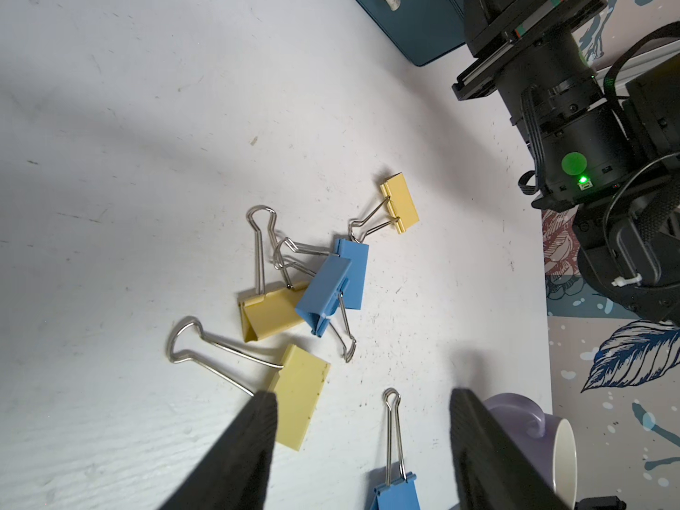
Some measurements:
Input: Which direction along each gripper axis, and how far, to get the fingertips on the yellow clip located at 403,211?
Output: 3.8 cm right, then 4.4 cm down, then 22.2 cm forward
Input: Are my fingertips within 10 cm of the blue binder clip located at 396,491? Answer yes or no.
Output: no
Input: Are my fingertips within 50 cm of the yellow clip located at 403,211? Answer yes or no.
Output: yes
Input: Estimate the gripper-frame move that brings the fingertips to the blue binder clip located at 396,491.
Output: 2.7 cm right, then 21.9 cm down, then 7.8 cm forward
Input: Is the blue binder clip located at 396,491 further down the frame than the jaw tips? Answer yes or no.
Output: yes
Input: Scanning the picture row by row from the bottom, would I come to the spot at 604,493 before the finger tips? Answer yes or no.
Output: yes
